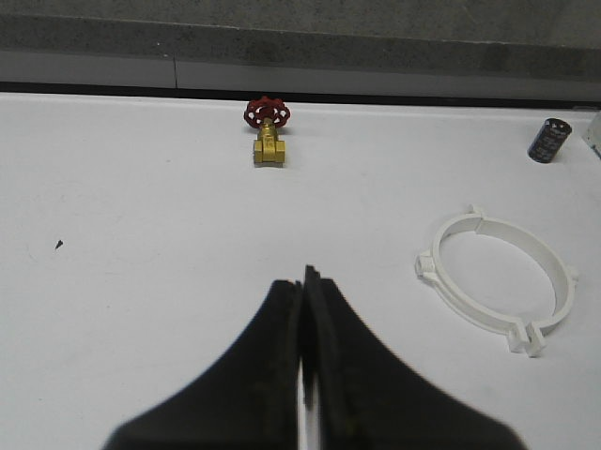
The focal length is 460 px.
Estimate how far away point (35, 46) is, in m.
0.51
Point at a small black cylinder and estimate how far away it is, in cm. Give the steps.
Location: (554, 133)
Endpoints: (538, 133), (559, 147)
Apparent span = √((559 − 538)² + (147 − 133)²) = 25 px
Actual span ≈ 2.9 cm
Distance from the camera = focal length × actual span ÷ apparent span = 460 × 2.9 ÷ 25 = 53.4 cm
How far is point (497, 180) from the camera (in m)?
0.52
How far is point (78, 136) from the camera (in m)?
0.51
